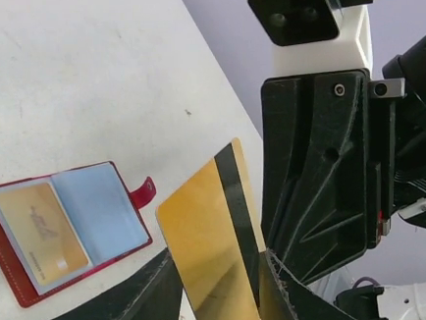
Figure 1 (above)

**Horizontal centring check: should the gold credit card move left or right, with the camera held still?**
right

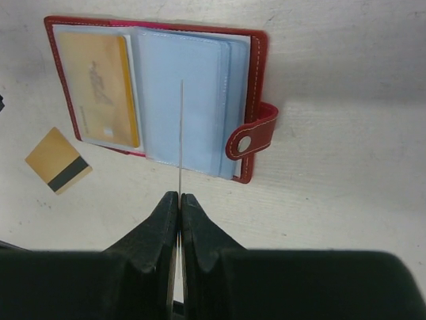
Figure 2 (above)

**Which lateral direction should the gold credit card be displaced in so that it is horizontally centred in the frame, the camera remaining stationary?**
right

